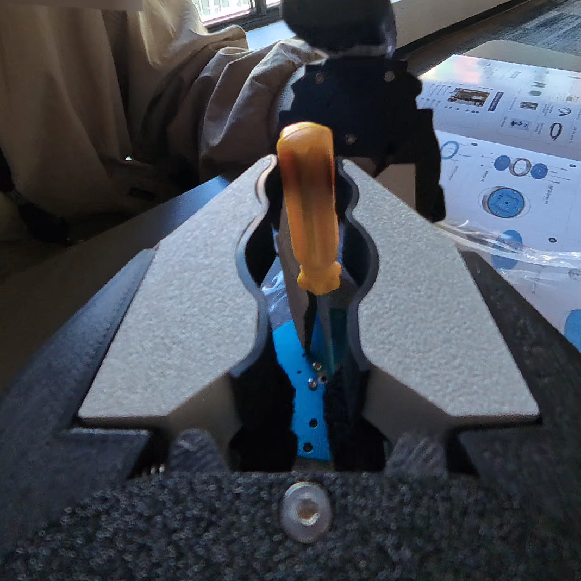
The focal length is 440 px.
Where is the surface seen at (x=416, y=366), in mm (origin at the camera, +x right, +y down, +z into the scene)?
(21, 11, 73)

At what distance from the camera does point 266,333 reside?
0.079 m

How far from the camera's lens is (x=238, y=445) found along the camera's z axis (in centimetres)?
22.9

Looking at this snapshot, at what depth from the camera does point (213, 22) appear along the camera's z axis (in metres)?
1.821

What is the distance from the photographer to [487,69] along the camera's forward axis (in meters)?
0.460

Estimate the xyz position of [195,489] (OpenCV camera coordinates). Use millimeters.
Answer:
(-11, 22, 58)

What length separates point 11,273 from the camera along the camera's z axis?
391 millimetres

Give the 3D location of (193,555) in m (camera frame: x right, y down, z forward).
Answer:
(-0.010, 0.027, 0.053)

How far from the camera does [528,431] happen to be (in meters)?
0.065

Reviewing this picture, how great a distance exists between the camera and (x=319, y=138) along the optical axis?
0.122m

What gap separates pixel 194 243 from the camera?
9.8 centimetres

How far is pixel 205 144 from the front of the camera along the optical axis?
39.7cm
